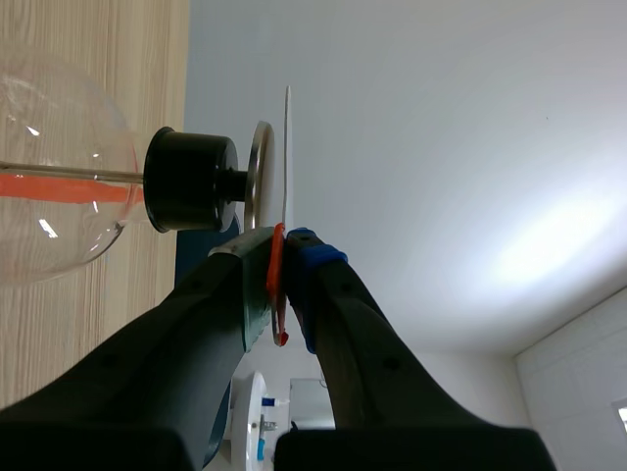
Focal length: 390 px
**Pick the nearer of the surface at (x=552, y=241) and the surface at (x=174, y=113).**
The surface at (x=174, y=113) is in front.

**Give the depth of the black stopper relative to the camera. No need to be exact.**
The black stopper sits about 5 inches away.

